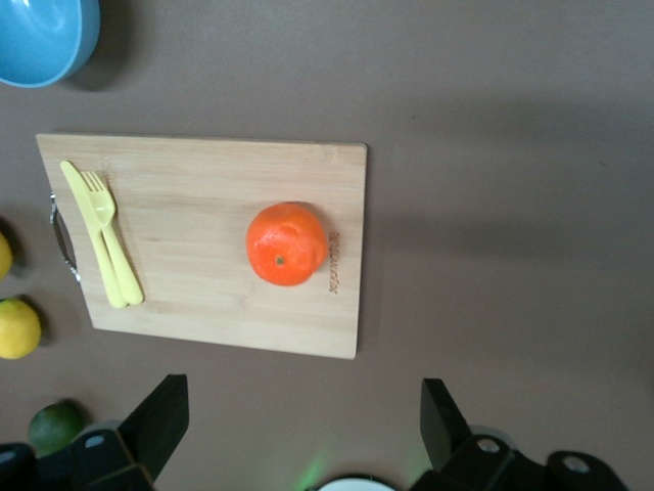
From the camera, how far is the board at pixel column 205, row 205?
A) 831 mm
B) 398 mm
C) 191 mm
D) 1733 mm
B)
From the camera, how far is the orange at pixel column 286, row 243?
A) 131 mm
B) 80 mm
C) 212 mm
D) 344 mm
D)
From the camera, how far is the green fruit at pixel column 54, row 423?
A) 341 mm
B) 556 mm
B)
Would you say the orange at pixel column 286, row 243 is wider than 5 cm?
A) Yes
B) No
A)
